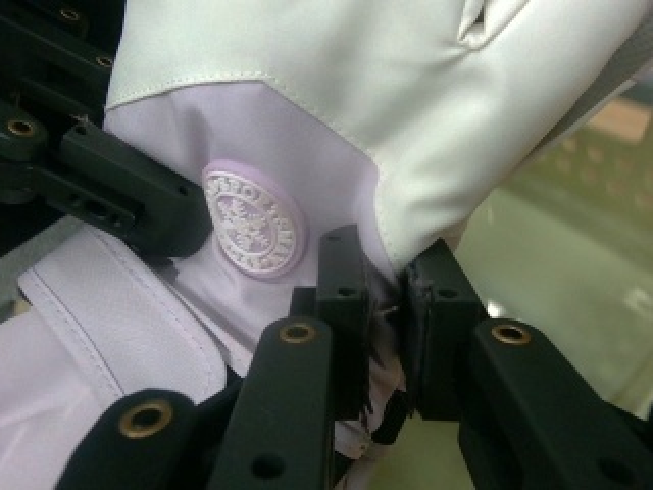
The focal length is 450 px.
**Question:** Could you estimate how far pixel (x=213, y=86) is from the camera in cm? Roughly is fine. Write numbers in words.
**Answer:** eight centimetres

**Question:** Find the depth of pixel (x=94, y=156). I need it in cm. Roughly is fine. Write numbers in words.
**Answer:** eleven centimetres

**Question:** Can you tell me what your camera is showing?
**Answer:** Black gripper fingers are holding a white and lilac fabric item with a round raised badge and a stitched strap.

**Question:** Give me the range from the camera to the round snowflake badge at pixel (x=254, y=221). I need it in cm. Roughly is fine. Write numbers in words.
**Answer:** nine centimetres

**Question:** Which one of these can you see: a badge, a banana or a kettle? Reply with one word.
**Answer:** Badge

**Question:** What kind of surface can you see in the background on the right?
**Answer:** A smooth, pale greenish surface

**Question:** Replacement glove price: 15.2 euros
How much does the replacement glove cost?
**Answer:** The replacement glove costs 15.2 euros.

